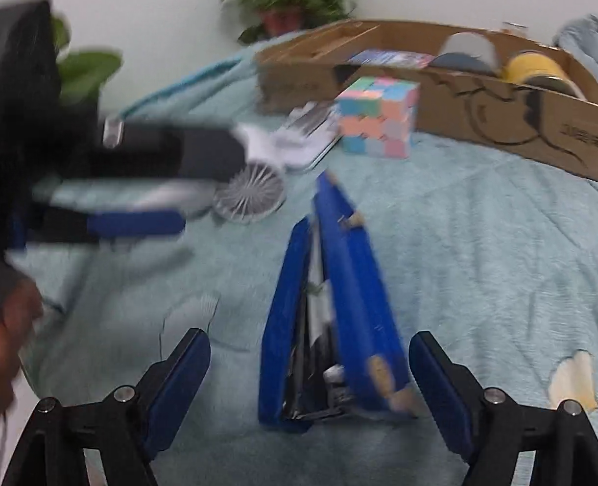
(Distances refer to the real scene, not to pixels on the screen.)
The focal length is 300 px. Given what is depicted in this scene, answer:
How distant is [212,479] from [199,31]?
105.9 cm

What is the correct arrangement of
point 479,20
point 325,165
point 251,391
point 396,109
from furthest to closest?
1. point 479,20
2. point 325,165
3. point 396,109
4. point 251,391

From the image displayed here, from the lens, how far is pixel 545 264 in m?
0.151

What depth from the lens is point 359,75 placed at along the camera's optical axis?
0.245 meters

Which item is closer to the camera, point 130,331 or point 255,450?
point 255,450

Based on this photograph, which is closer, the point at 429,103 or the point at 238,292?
the point at 238,292

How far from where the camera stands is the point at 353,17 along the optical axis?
0.844 metres

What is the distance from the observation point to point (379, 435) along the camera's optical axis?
0.108 meters

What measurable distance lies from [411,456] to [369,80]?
0.279m

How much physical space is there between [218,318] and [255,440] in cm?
7.9

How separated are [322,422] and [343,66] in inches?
11.11

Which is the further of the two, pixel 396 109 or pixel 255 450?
pixel 396 109

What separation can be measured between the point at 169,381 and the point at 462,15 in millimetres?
1114

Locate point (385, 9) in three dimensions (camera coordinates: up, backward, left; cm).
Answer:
(81.2, -76.6, -29.1)

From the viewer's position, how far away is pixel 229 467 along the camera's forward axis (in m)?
0.109

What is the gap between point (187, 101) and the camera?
1.580ft

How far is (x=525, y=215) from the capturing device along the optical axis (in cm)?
17.9

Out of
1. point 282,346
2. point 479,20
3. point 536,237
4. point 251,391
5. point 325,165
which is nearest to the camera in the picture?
point 282,346

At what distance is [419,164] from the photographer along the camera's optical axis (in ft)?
0.776

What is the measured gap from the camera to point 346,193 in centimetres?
22.8

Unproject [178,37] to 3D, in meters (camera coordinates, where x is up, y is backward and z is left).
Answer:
(0.632, -0.706, 0.378)

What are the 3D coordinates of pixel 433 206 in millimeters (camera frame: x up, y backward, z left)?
(27, -205, -100)

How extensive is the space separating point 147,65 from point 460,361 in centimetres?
96.6
